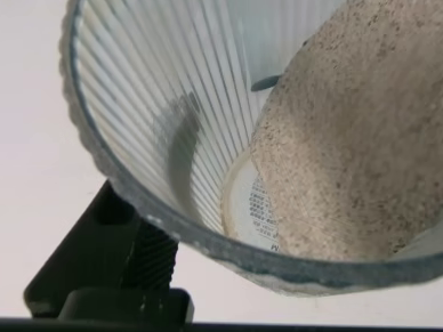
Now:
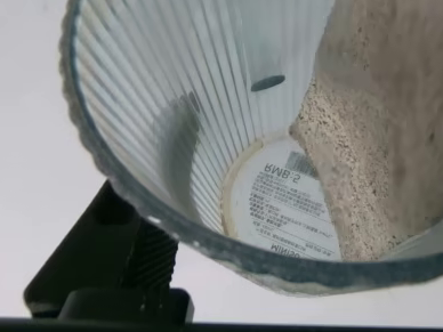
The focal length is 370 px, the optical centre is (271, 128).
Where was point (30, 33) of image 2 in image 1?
out of view
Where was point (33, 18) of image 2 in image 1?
out of view
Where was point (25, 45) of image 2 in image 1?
out of view
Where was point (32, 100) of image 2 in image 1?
out of view
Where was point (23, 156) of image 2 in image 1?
out of view
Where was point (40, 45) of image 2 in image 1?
out of view
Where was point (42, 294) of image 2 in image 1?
on the gripper
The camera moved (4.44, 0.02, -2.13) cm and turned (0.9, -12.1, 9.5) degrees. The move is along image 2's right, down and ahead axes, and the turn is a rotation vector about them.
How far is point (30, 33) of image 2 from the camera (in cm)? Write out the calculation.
Same point in image 1: out of view, so can't triangulate
Depth by eye: about 32.1 cm
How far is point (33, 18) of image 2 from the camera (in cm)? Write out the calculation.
Same point in image 1: out of view, so can't triangulate
Depth by eye: about 31.8 cm
